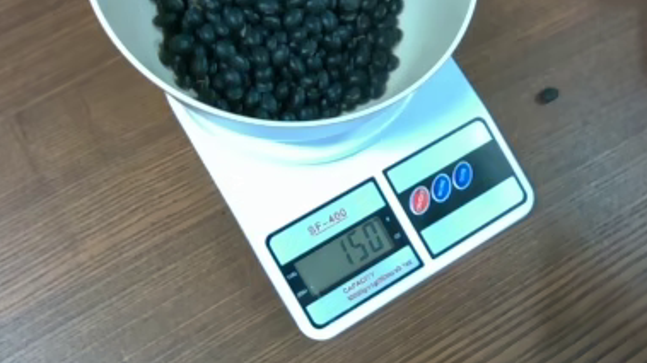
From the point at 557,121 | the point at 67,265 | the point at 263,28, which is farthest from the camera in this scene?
the point at 557,121

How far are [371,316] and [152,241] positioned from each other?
0.126 m

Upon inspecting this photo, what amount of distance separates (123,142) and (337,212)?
0.416ft

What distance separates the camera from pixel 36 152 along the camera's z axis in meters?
0.312

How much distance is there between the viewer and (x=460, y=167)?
30.5 cm

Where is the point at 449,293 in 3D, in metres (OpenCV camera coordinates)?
(0.072, 0.064, 0.308)

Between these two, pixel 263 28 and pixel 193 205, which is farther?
pixel 193 205

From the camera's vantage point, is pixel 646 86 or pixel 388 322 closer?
pixel 388 322

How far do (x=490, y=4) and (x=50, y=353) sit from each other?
32.9 cm

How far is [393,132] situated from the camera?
305 mm

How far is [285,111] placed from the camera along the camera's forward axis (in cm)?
27.5

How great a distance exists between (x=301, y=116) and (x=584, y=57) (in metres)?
0.203

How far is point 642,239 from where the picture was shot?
0.325m

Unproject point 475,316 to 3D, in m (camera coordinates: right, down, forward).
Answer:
(0.086, 0.076, 0.306)

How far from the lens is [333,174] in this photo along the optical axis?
296mm

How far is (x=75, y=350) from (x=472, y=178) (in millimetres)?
229

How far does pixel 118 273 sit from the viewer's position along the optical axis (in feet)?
0.977

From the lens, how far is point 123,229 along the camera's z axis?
30.4cm

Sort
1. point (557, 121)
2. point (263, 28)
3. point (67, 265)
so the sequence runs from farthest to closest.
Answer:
point (557, 121) → point (67, 265) → point (263, 28)

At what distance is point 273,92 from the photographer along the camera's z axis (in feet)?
0.903

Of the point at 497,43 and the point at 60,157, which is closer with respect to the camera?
the point at 60,157

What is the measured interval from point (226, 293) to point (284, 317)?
0.111 feet

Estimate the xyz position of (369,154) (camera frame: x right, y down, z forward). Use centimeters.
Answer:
(2.5, -1.4, 30.0)
